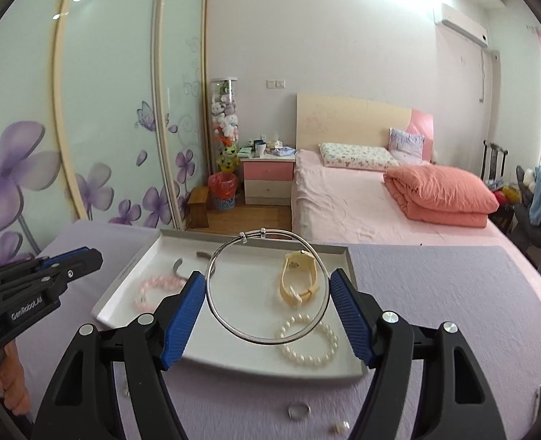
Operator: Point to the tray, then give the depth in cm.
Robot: (124, 289), 27 centimeters
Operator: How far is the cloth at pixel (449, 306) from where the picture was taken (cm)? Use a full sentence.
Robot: Relative to the camera, the cloth at pixel (449, 306) sits at a depth of 24 centimeters.
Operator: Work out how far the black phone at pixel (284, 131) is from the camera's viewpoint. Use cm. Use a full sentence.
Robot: This photo doesn't show any black phone.
